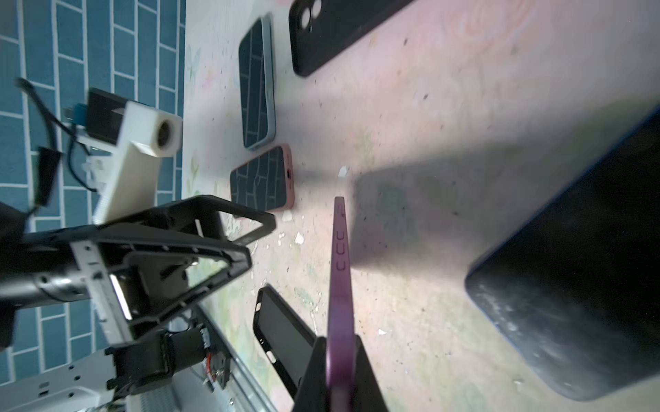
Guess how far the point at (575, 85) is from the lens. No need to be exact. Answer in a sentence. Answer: The z-distance from the camera to the point at (575, 85) is 12 centimetres.
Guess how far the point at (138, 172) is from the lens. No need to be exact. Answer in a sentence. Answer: The z-distance from the camera to the point at (138, 172) is 16 centimetres.
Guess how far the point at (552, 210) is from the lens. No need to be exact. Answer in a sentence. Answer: The z-distance from the camera to the point at (552, 210) is 12 centimetres.
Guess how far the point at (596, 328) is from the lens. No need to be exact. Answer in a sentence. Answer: The z-distance from the camera to the point at (596, 328) is 11 centimetres.
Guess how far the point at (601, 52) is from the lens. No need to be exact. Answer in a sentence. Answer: The z-distance from the camera to the point at (601, 52) is 11 centimetres.
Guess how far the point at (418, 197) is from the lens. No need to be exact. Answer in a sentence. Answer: The z-distance from the camera to the point at (418, 197) is 17 centimetres.
